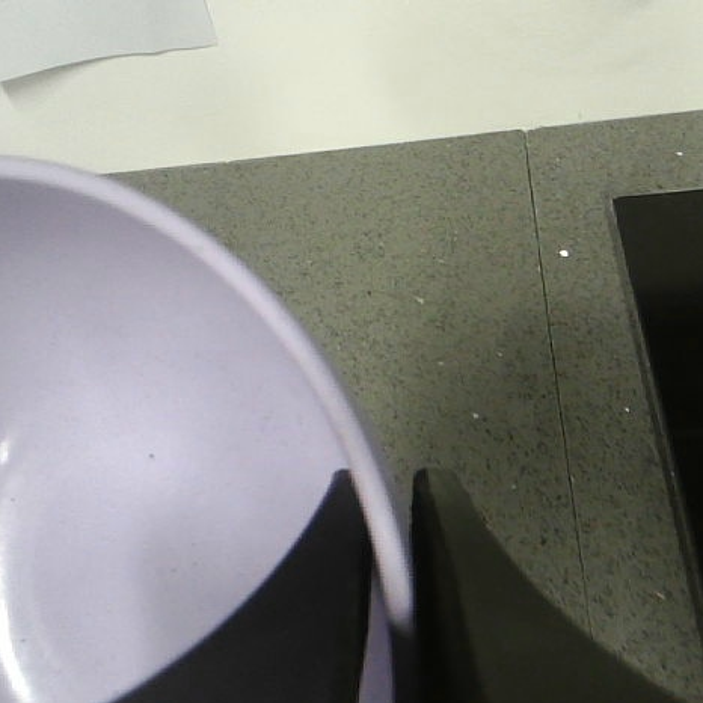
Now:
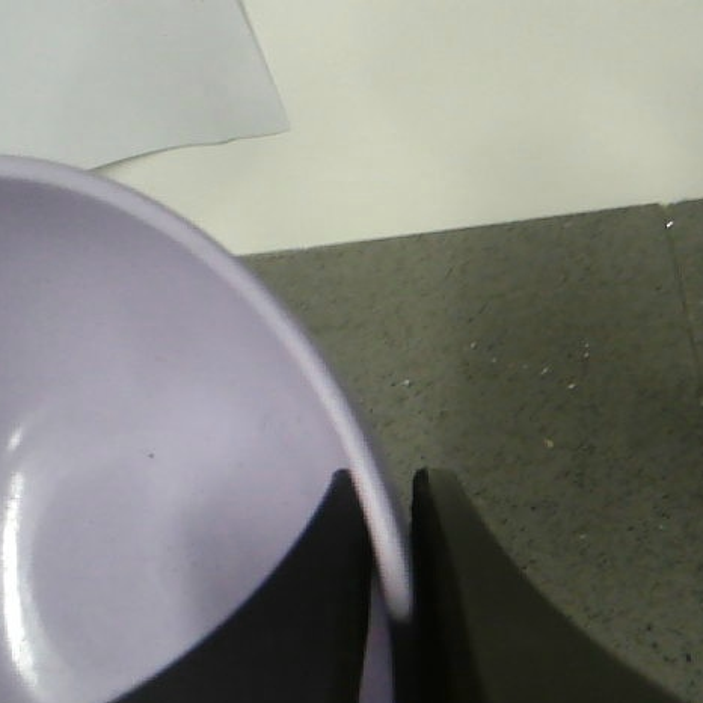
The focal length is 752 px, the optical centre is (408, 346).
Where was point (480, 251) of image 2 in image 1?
[376, 163]
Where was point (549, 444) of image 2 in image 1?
[420, 298]
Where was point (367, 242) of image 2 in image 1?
[281, 155]
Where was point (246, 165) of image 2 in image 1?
[177, 78]
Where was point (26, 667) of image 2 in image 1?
moved
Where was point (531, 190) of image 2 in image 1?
[420, 115]
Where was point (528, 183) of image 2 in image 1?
[417, 107]
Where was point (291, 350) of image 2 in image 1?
moved
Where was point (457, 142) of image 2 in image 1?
[358, 67]
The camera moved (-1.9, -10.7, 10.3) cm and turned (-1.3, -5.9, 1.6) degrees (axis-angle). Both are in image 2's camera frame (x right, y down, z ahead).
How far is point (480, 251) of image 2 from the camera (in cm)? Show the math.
Match in image 1: (376, 163)
Lens distortion: small
With the camera's turn undone = (376, 163) rotated by (1.3, 5.9, -1.6) degrees = (448, 145)
Parallax in y = 145 - 251 = -106 px
Pixels from centre = 145 - 346 = -201 px
Depth = (focal length · move down - pixels from centre · move ahead) / parallax = (752 · (-10.7) - (-201) · 10.3) / (-106) = (-8046.4 - (-2070.3)) / (-106) = -5976.1 / (-106) = 56.4 cm
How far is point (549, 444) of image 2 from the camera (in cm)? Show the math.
Match in image 1: (420, 298)
Lens distortion: small
With the camera's turn undone = (420, 298) rotated by (1.3, 5.9, -1.6) degrees = (496, 279)
Parallax in y = 279 - 444 = -165 px
Pixels from centre = 279 - 346 = -67 px
Depth = (focal length · move down - pixels from centre · move ahead) / parallax = (752 · (-10.7) - (-67) · 10.3) / (-165) = (-8046.4 - (-690.1)) / (-165) = -7356.3 / (-165) = 44.6 cm
